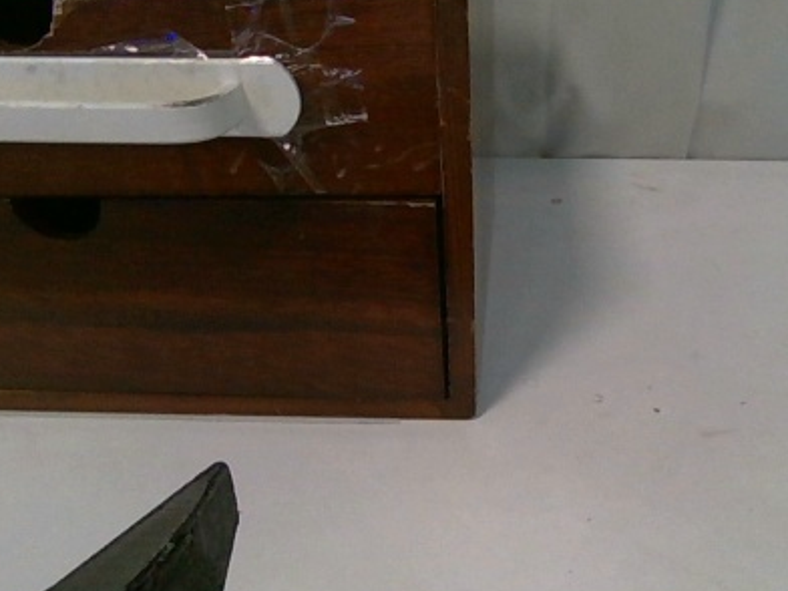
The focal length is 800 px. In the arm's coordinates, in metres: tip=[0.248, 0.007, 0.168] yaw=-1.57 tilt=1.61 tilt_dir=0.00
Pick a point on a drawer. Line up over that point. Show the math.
Drawer: pixel (374, 117)
Where the gripper would land: below the picture
Error right in the picture: about -0.050 m
Error up in the picture: about 0.228 m
Picture right, in the arm's axes = (cos(yaw), sin(yaw)) = (cos(-1.57), sin(-1.57)) = (0.001, -1.000)
Picture up, in the arm's axes = (-sin(yaw), cos(yaw)) = (1.000, 0.001)
Move = error right * picture right + error up * picture up = -0.050 * (0.001, -1.000) + 0.228 * (1.000, 0.001) = (0.228, 0.050) m
Target = tip + move = (0.248, 0.007) + (0.228, 0.050) = (0.476, 0.057) m
Length of the move = sqrt(0.228^2 + 0.050^2) = 0.233 m
Lined up already (within 0.02 m)? 0.233 >= 0.02, so no
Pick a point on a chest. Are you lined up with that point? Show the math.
Chest: pixel (242, 286)
Where the gripper would land: below the picture
Error right in the picture: about -0.116 m
Error up in the picture: about 0.236 m
Picture right, in the arm's axes = (cos(yaw), sin(yaw)) = (cos(-1.57), sin(-1.57)) = (0.001, -1.000)
Picture up, in the arm's axes = (-sin(yaw), cos(yaw)) = (1.000, 0.001)
Move = error right * picture right + error up * picture up = -0.116 * (0.001, -1.000) + 0.236 * (1.000, 0.001) = (0.236, 0.116) m
Target = tip + move = (0.248, 0.007) + (0.236, 0.116) = (0.484, 0.123) m
Length of the move = sqrt(0.236^2 + 0.116^2) = 0.263 m
Lined up (within 0.02 m)? 0.263 >= 0.02, so no
